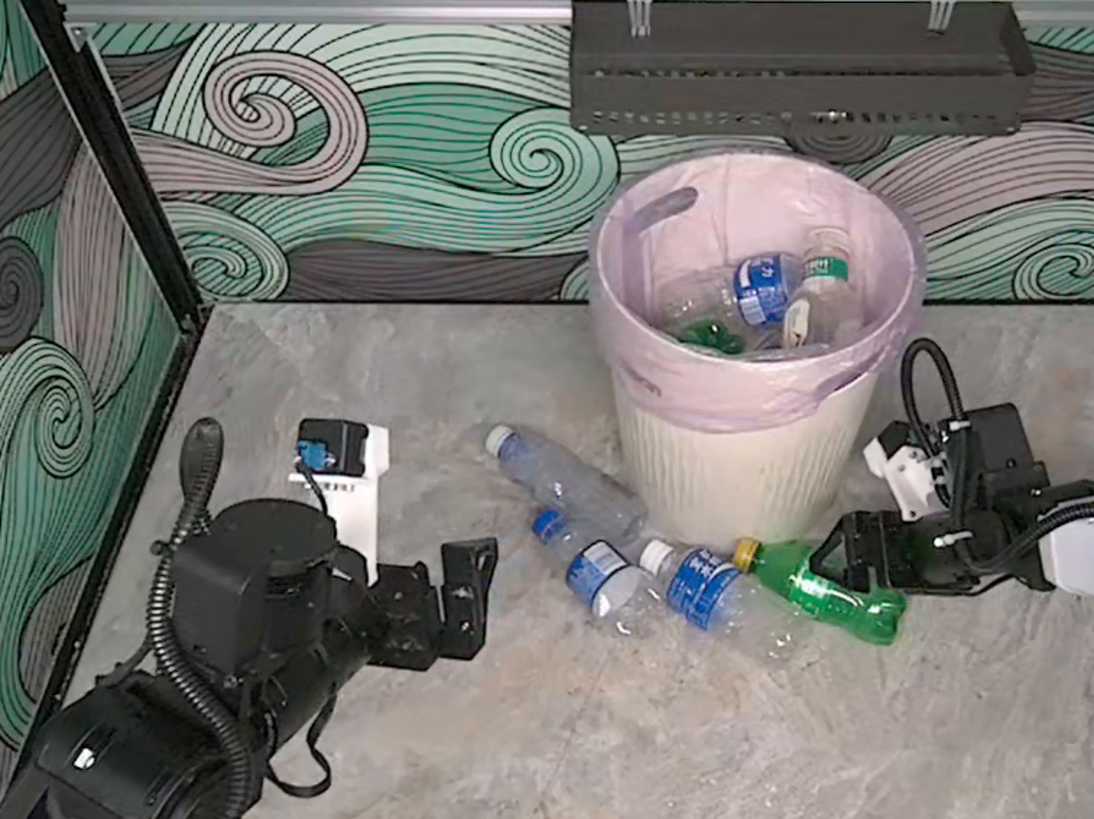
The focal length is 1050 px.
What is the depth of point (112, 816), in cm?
43.3
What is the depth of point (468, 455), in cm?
109.9
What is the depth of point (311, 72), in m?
1.05
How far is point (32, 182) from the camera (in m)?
0.97
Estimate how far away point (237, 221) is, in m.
1.19
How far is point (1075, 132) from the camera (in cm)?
110.2
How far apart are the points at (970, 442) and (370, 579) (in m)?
0.45
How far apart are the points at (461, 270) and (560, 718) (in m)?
0.55
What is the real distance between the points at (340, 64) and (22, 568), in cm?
56.0
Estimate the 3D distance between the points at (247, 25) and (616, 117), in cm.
36.4
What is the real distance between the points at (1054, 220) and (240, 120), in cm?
89.2
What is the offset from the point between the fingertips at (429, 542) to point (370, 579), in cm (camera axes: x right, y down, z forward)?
-1.2, 0.6, -10.4
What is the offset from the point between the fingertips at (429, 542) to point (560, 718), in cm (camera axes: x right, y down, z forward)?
6.9, 18.5, 21.9
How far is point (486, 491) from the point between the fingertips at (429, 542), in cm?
37.2
